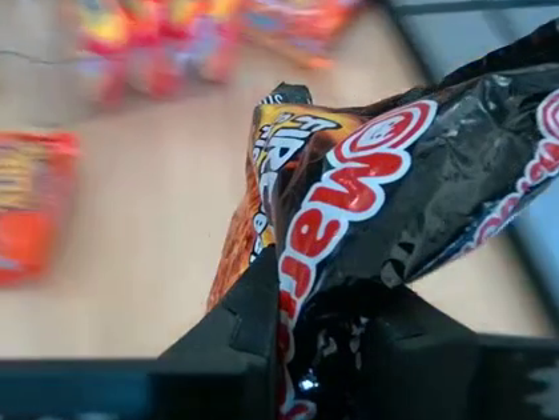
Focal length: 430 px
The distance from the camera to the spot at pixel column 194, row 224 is 39.6 centimetres.
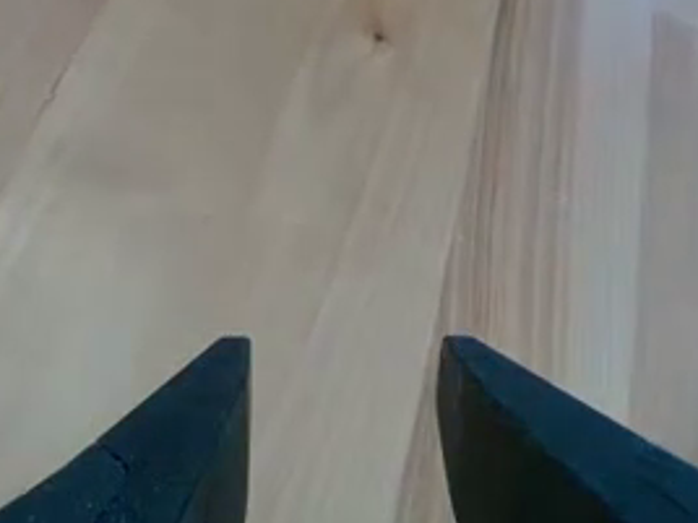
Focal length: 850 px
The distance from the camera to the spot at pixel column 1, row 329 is 15.3 centimetres.
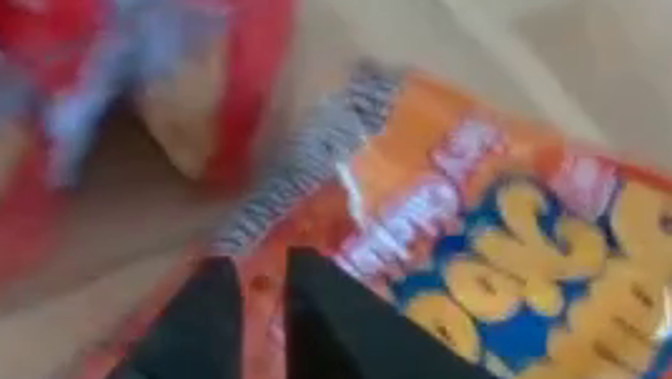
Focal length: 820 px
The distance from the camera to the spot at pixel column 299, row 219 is 19.8 centimetres.
